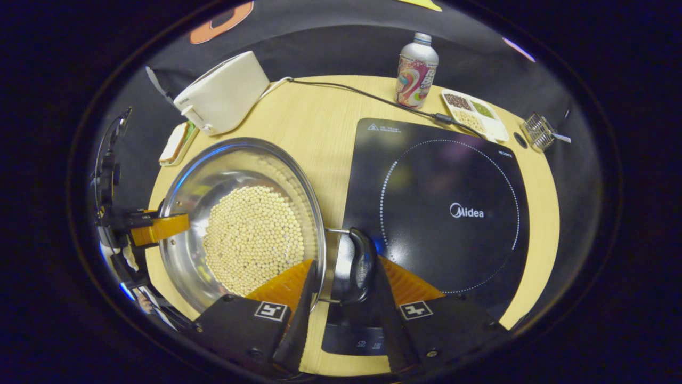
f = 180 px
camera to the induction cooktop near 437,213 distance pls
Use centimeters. about 16.7 cm
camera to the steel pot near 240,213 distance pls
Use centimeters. about 21.7 cm
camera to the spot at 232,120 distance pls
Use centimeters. about 28.4 cm
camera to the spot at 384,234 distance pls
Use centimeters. about 16.6 cm
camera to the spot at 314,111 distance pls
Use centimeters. about 30.7 cm
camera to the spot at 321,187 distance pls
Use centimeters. about 24.1 cm
